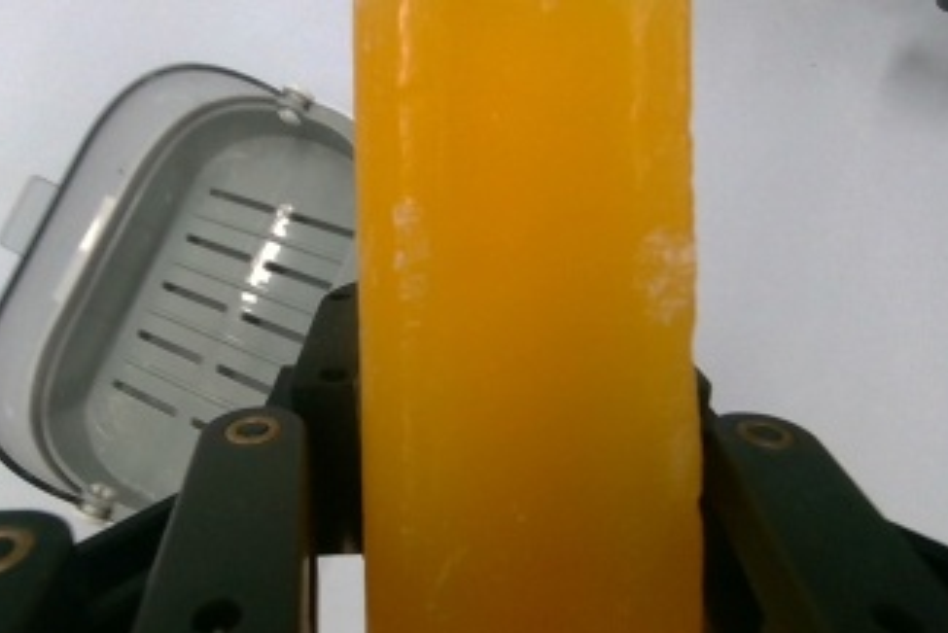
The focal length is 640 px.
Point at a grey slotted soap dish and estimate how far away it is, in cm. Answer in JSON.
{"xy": [164, 334], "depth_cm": 18.9}
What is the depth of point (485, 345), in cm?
6.9
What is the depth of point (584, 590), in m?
0.070
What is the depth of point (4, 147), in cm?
23.4
